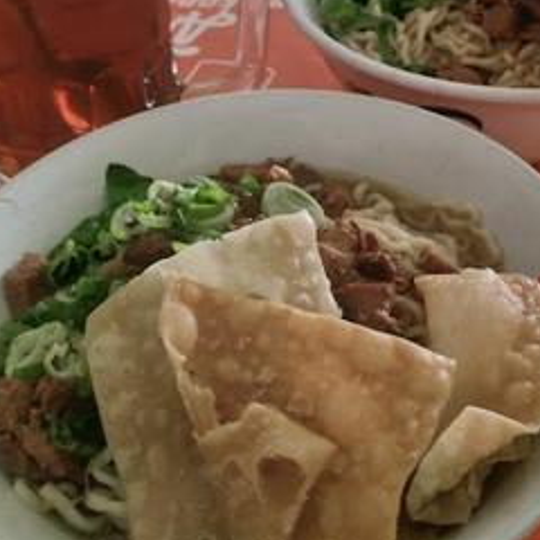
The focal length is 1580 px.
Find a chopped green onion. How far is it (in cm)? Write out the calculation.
Location: (41, 352)
Endpoints: (5, 367), (73, 340)
Apparent size = sqrt((73 - 5)**2 + (367 - 340)**2) = 73 px
True size ~ 2.4 cm
Distance = focal length * true size / apparent size = 1580 * 2.4 / 73 = 51.9 cm
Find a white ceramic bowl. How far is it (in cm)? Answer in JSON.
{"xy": [457, 100], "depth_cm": 61.5}
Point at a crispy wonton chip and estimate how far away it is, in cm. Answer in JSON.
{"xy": [154, 390], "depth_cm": 49.1}
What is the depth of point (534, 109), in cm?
61.8
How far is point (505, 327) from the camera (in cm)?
50.9
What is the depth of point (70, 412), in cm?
50.5
